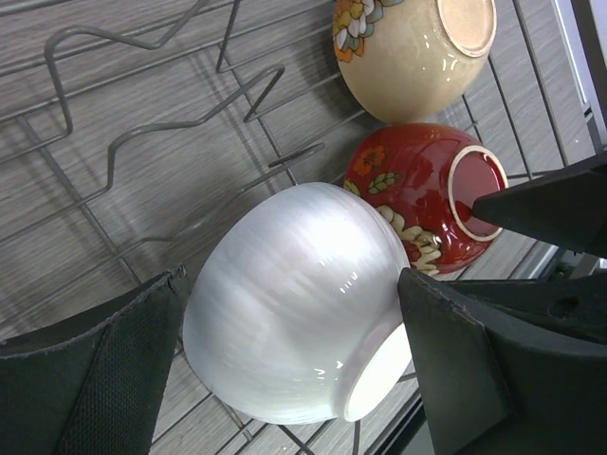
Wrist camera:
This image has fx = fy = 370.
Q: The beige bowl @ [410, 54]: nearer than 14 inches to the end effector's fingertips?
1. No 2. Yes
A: 2.
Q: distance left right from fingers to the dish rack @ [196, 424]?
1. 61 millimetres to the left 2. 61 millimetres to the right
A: 1.
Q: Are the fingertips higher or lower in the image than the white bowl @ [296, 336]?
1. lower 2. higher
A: 2.
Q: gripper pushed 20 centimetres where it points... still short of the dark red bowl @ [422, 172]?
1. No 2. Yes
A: 1.
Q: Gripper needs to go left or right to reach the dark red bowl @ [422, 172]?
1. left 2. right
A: 2.
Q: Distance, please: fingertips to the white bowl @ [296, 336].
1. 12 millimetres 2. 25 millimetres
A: 2.
